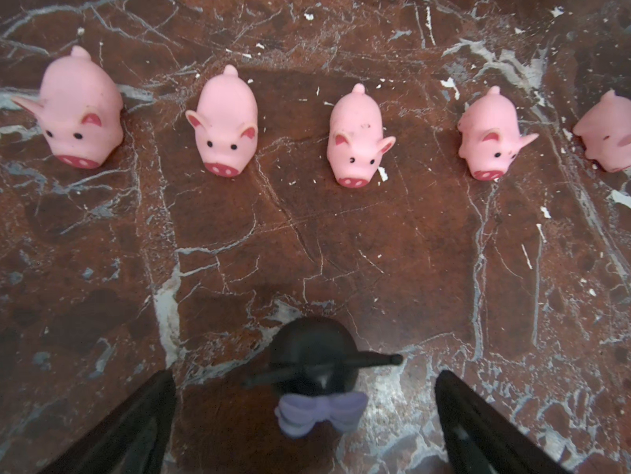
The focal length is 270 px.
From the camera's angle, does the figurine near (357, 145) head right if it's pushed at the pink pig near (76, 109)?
No.

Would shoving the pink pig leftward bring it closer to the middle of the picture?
No.

